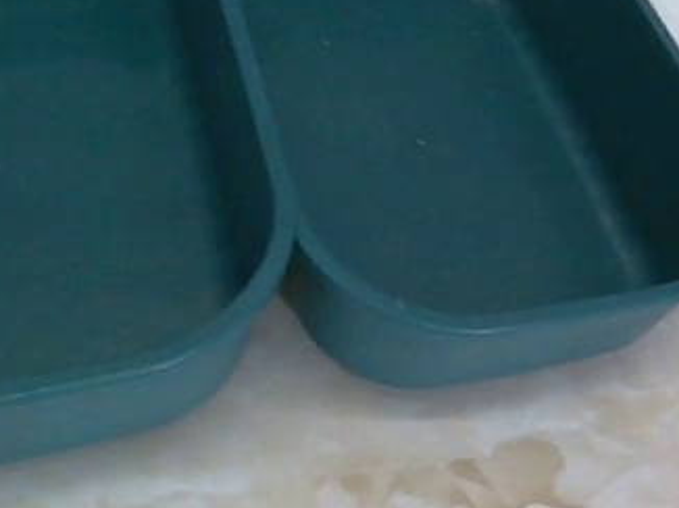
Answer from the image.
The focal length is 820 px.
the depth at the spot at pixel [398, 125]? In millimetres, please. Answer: 339 mm
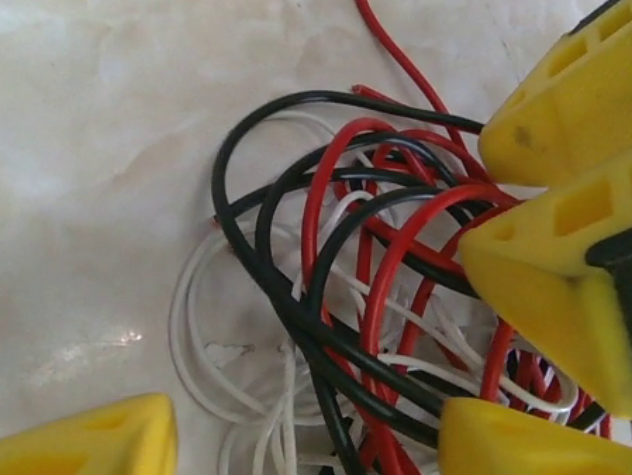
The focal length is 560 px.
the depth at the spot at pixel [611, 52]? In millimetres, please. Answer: 117 mm
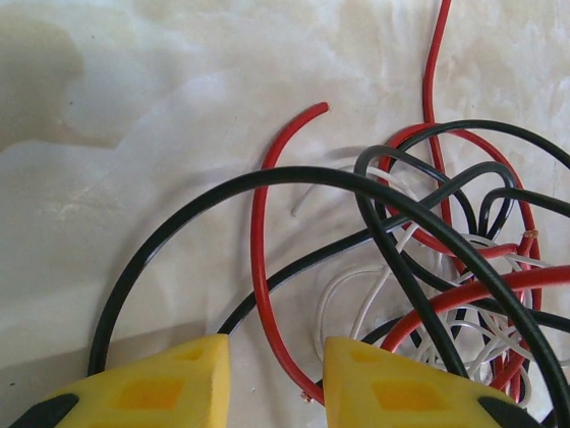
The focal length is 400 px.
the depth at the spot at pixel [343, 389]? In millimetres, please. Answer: 71 mm
